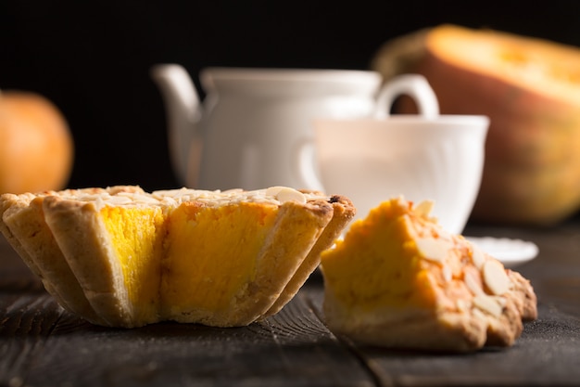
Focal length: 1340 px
Operator: how far away is the slice of pumpkin pie located at [421, 285] from the camera in this shot
(in centimeters) Leave out the unit.
Robot: 53.4
Operator: Depth reading at the white ceramic teapot (centimeters)? Leave out the unit.
Robot: 85.9
Operator: Are the camera and the teapot spout separated by more than 50 cm?
Robot: yes
Operator: What's the range from the camera to the white ceramic cup (centimeters)? Leave out the unit.
Robot: 77.1
Operator: Which is nearer to the camera, would you say: the spot at pixel [161, 42] or the white saucer?
Robot: white saucer
Operator: Who's farther from the camera here, the spot at pixel [116, 247] or the spot at pixel [459, 154]?
Robot: spot at pixel [459, 154]
